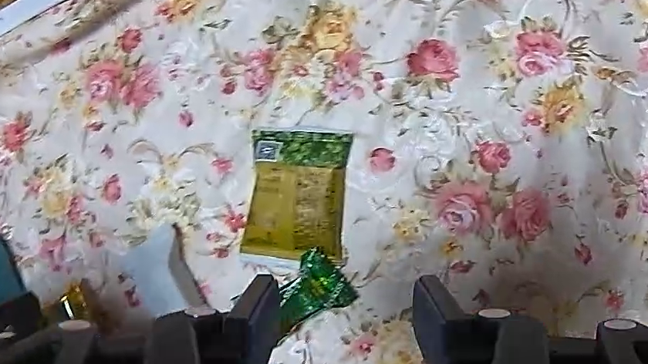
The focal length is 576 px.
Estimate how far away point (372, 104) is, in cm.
28.3
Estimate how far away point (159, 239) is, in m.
0.293
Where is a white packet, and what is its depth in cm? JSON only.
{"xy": [165, 271], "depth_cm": 28.1}
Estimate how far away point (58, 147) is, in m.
0.324
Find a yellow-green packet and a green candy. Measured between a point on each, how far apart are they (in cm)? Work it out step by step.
Yellow-green packet: pixel (301, 194), depth ≈ 27.6 cm
Green candy: pixel (324, 286), depth ≈ 27.3 cm
Offset across the image ≈ 4.6 cm
Depth offset = 27.6 - 27.3 = 0.3 cm
Distance = √(offset across the image² + depth offset²) = √(4.6² + 0.3²) = 4.6 cm
